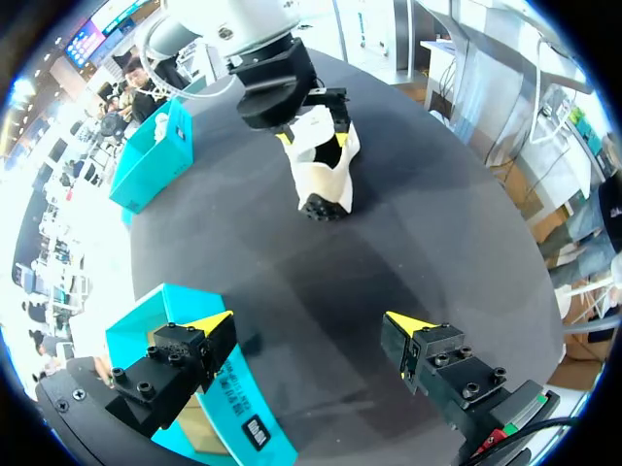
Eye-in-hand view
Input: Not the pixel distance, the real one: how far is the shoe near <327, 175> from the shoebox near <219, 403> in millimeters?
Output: About 362 millimetres apart.
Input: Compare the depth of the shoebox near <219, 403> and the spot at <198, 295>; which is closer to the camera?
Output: Should be the shoebox near <219, 403>.
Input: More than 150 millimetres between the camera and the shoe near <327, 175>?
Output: yes
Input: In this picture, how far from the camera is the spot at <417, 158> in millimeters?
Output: Estimated at 367 millimetres.
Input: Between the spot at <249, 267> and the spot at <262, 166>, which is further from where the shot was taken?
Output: I think the spot at <262, 166>.
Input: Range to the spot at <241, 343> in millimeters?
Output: Roughly 323 millimetres from the viewpoint.
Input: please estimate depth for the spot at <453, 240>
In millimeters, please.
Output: 300 millimetres from the camera.
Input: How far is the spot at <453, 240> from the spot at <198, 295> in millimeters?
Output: Around 450 millimetres.
